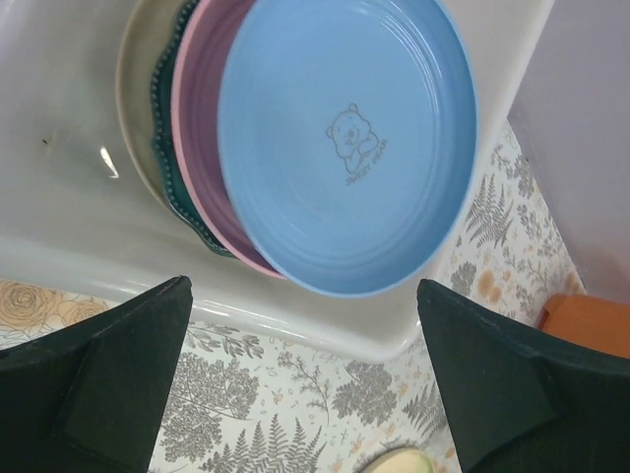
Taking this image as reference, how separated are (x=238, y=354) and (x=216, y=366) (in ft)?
0.08

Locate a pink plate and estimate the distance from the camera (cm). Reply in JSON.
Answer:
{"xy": [198, 148], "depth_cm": 19.9}

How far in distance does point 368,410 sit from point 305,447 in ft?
0.32

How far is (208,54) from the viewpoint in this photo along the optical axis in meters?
0.19

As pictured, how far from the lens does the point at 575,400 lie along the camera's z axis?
0.06 meters

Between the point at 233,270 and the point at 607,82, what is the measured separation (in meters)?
0.44

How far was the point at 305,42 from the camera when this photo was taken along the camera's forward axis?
0.702 ft

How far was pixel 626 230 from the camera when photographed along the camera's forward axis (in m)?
0.58

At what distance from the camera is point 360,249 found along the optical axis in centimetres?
26.0

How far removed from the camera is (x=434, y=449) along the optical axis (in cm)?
60.3

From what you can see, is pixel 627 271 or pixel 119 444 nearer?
pixel 119 444

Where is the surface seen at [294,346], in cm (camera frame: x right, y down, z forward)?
(-1.3, 11.1, 40.4)

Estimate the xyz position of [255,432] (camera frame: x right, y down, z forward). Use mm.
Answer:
(-54, 200, 400)

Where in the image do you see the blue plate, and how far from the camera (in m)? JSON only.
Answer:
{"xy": [345, 137], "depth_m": 0.245}

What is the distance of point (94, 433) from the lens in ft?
0.27

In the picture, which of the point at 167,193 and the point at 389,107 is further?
the point at 389,107

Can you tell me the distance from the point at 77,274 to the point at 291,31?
0.530ft

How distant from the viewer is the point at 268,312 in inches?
8.79

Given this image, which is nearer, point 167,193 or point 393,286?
point 167,193
